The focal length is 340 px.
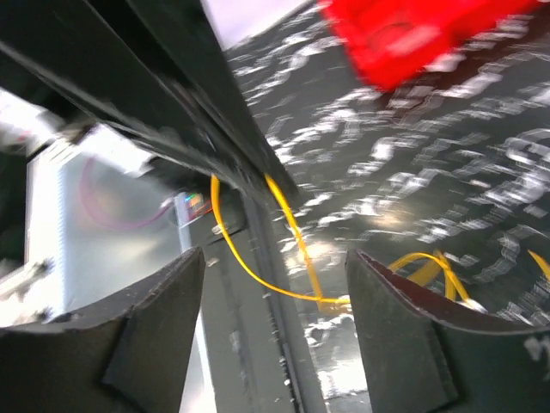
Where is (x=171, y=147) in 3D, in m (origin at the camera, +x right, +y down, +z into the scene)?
(-0.035, -0.021, 0.110)

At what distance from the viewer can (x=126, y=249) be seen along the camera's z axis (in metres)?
0.63

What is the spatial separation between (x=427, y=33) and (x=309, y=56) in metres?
0.20

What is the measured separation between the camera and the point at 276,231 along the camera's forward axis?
491 mm

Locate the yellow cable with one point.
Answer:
(259, 282)

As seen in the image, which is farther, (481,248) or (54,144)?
(54,144)

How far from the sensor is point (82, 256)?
685 mm

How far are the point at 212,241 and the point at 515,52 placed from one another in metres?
0.47

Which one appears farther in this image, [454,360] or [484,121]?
[484,121]

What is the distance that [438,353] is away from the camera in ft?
0.21

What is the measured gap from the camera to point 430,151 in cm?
41.6

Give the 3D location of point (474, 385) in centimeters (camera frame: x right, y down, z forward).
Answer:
(3.4, 3.0, 5.8)

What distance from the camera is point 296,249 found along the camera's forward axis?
1.537ft

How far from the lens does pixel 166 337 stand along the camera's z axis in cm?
9.8

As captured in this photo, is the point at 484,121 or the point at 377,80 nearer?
the point at 484,121

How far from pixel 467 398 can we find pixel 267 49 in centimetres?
61.1

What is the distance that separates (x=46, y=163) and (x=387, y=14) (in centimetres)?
83.9

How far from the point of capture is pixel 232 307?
0.49m
